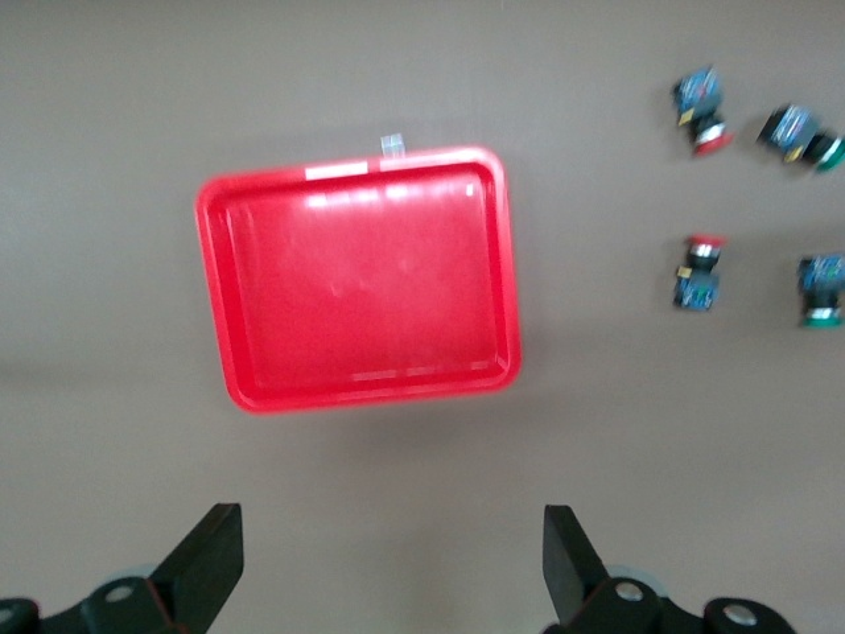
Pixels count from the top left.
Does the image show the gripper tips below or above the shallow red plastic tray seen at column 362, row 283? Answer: below
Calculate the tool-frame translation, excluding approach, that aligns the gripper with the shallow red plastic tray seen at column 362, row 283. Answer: 2.5 in left, then 2.8 in up
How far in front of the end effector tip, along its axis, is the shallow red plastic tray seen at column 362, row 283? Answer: 16.6 in
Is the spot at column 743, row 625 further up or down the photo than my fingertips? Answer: down
